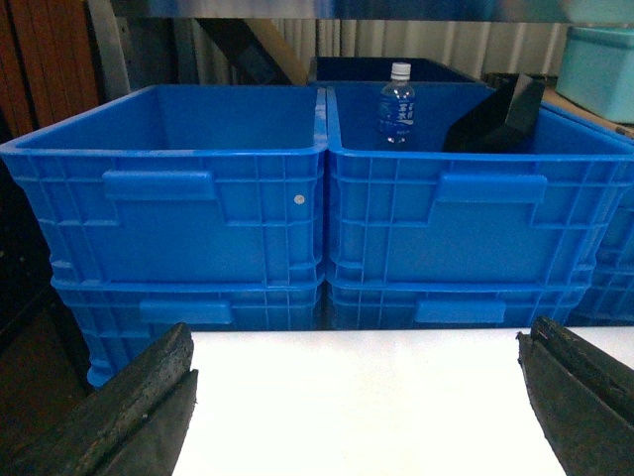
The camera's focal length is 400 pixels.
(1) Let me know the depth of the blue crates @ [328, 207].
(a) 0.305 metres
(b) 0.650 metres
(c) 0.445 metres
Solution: (c)
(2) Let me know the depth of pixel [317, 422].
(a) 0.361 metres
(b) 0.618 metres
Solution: (a)
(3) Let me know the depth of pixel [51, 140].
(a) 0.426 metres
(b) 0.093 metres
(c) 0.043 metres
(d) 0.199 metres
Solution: (a)
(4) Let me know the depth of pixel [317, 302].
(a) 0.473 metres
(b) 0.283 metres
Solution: (a)
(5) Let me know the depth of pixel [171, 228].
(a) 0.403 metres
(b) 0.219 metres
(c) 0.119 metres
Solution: (a)
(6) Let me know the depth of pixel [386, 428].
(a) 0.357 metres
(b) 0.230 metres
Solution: (a)
